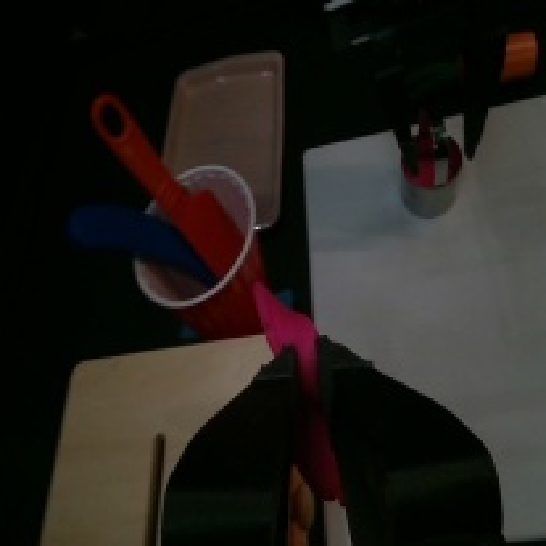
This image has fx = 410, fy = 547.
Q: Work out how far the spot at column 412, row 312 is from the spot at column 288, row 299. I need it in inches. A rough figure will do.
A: Best guess: 4 in.
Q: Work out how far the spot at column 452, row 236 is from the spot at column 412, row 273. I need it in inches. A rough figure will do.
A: Best guess: 2 in.
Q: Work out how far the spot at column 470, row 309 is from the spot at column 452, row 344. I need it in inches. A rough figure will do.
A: Best guess: 1 in.
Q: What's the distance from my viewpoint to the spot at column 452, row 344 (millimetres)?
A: It's 336 mm away.
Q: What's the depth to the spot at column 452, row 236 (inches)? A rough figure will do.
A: 15 in from the camera.
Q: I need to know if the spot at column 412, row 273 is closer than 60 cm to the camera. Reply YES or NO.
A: YES
